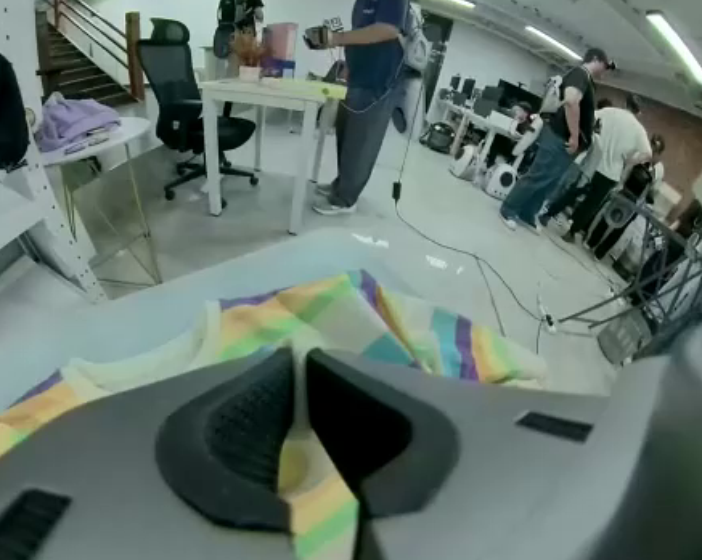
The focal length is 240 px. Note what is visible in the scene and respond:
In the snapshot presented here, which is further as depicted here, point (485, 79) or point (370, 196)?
point (485, 79)

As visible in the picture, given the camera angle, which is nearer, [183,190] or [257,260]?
[257,260]

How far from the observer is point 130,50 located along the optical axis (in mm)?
1344

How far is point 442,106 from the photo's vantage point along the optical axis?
4.092 m

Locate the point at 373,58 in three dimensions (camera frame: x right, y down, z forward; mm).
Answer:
(171, -1065, 904)

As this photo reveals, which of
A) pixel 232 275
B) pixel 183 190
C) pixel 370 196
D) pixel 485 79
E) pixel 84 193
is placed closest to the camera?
pixel 232 275

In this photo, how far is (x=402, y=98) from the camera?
1.166 metres

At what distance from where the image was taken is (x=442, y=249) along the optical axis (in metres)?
1.643

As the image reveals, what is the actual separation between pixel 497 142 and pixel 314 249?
3876mm

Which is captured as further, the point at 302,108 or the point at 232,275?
the point at 302,108

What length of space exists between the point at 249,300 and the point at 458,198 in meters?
2.574

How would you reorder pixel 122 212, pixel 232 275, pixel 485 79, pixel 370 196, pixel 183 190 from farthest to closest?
1. pixel 485 79
2. pixel 370 196
3. pixel 183 190
4. pixel 122 212
5. pixel 232 275

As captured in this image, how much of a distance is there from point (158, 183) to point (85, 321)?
1.611 metres

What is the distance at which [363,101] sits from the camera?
41.53 inches

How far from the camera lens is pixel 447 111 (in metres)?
3.955

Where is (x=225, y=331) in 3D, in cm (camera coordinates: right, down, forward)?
(-11.8, 5.4, 21.5)

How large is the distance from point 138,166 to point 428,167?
2.988 meters

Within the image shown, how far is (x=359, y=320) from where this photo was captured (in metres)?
0.251

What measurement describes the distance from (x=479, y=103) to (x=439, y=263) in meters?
2.982

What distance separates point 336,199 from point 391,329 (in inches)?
55.21

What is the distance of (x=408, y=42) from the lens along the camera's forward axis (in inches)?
33.50

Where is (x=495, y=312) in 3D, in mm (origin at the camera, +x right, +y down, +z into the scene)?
(833, 202, 1373)

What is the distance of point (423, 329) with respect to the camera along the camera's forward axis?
29.7 cm
